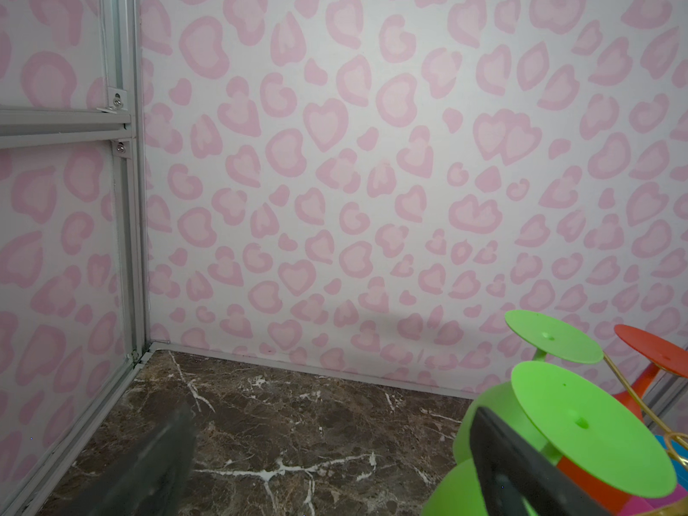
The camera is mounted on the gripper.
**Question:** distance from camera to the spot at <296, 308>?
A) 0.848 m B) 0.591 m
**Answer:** B

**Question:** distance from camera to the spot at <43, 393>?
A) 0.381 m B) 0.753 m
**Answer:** A

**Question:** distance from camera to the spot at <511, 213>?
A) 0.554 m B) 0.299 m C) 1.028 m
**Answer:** A

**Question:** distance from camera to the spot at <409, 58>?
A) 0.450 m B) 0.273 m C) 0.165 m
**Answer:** A

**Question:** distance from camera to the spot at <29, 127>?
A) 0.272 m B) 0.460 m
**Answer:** A

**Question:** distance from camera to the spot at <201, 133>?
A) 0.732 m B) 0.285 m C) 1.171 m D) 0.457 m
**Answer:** D

